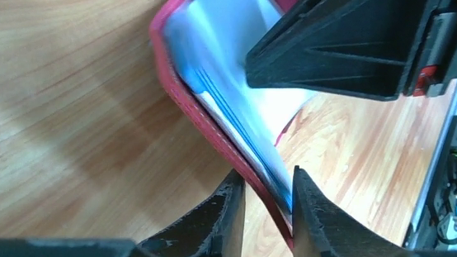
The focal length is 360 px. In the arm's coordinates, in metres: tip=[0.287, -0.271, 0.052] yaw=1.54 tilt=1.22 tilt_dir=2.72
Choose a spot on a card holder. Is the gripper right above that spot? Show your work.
Card holder: at (195, 34)
Going straight down, the gripper lands at: (203, 176)
Offset right in the picture: about -0.017 m
Offset up in the picture: about 0.067 m
Picture right, in the arm's axes = (cos(yaw), sin(yaw)) = (cos(1.54), sin(1.54)) = (0.031, 1.000)
Picture up, in the arm's axes = (-sin(yaw), cos(yaw)) = (-1.000, 0.031)
Move = offset right * picture right + offset up * picture up = -0.017 * (0.031, 1.000) + 0.067 * (-1.000, 0.031) = (-0.068, -0.015) m
Goal = tip + move = (0.287, -0.271) + (-0.068, -0.015) = (0.219, -0.286) m
Distance to move = sqrt((-0.068)^2 + (-0.015)^2) = 0.070 m
Lined up (within 0.02 m)? 0.070 >= 0.02, so no
